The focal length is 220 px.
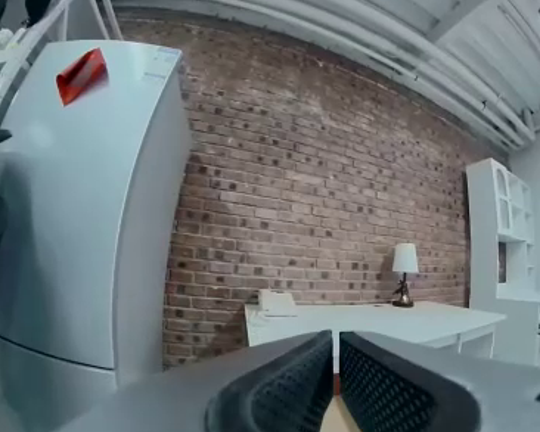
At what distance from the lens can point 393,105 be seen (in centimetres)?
144.3

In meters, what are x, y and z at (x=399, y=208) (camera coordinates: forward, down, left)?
(1.302, -0.056, -0.843)

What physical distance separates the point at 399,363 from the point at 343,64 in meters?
1.86

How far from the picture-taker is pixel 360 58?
4.740 ft

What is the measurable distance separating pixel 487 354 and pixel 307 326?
961 millimetres

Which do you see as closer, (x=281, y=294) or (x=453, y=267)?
(x=281, y=294)

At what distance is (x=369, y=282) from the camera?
118.5cm

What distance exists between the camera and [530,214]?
50.34 inches

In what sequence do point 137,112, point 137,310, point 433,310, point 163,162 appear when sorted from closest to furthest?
point 137,112 < point 137,310 < point 163,162 < point 433,310

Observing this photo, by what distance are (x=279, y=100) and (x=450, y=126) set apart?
5.386 ft

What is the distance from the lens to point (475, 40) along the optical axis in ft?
3.50

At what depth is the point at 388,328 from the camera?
2.340 feet

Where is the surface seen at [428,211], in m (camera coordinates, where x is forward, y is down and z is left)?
(1.347, -0.042, -1.138)

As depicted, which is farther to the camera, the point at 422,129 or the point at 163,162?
the point at 422,129

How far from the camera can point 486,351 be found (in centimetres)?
65.3

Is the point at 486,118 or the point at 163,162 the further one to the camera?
the point at 486,118

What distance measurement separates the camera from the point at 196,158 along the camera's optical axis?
3.726 ft

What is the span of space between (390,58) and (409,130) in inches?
23.11

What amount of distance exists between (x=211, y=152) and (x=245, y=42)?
0.83 metres

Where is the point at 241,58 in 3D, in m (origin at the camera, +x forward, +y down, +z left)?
(1.270, -0.977, 0.222)

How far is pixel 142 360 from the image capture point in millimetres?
635

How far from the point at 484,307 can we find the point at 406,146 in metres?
1.39

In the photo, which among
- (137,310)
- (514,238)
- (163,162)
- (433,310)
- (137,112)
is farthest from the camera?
(514,238)
